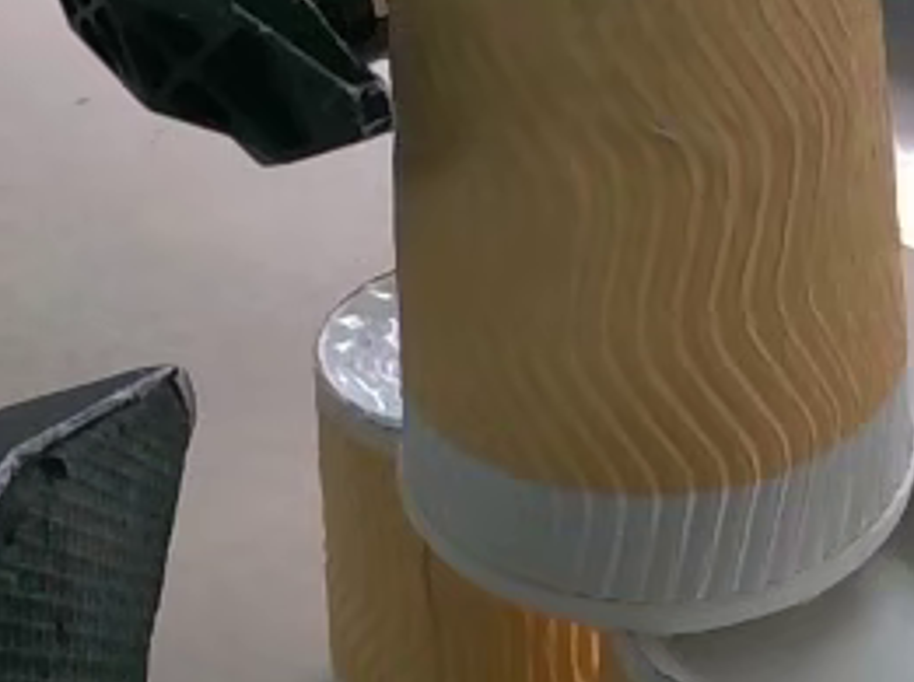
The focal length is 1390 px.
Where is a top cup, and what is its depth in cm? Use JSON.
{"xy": [660, 438], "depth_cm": 15.2}
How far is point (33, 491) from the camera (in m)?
0.076
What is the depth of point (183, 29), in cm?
15.6
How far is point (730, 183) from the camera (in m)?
0.144
